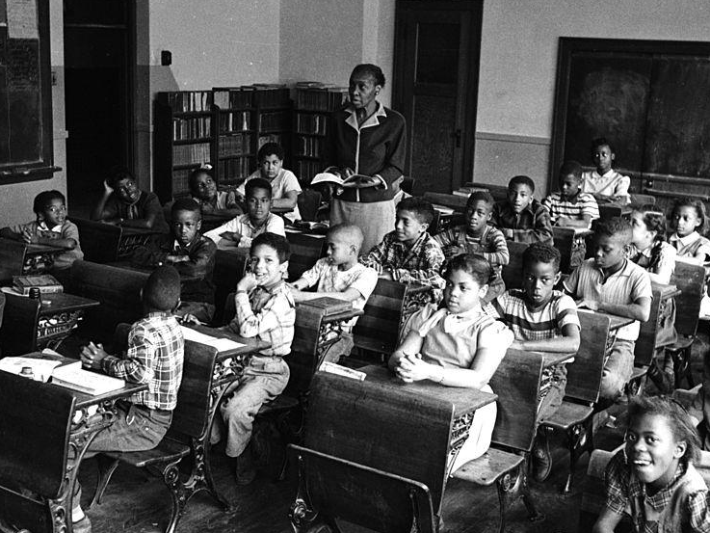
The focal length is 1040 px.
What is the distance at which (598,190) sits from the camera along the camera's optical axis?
861 cm

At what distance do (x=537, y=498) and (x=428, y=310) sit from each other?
958 millimetres

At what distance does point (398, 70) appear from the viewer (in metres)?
11.2

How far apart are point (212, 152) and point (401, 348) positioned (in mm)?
6866

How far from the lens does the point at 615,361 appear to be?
187 inches

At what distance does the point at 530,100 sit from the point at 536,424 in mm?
7013

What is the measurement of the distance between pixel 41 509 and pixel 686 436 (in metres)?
2.00

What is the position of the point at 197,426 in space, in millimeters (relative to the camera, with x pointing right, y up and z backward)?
(-601, -609, -3943)

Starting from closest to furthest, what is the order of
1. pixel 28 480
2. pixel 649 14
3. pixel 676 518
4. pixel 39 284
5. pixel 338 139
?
pixel 676 518 < pixel 28 480 < pixel 39 284 < pixel 338 139 < pixel 649 14

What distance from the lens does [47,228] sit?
20.5 feet

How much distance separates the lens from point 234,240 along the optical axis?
6.20m

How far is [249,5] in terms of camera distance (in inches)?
441

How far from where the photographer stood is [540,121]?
10466 millimetres

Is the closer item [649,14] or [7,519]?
[7,519]

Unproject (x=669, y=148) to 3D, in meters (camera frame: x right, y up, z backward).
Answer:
(2.94, 1.10, -9.81)

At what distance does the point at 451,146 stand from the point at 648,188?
2188 millimetres

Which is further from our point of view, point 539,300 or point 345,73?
point 345,73

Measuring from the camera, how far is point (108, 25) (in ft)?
32.1

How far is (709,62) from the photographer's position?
951 centimetres

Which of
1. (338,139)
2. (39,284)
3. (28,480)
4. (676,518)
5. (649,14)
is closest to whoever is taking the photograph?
(676,518)

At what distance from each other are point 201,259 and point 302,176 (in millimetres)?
5878

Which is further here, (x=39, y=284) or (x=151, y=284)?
(x=39, y=284)

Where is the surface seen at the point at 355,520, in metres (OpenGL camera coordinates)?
(0.00, -0.84, -3.45)
